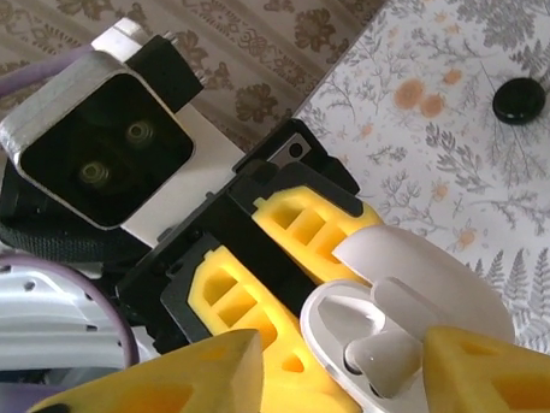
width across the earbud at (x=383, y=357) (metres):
0.013
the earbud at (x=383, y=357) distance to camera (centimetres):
9.8
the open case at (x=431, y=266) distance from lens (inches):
4.0
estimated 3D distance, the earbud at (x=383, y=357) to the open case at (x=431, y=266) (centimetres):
2.1
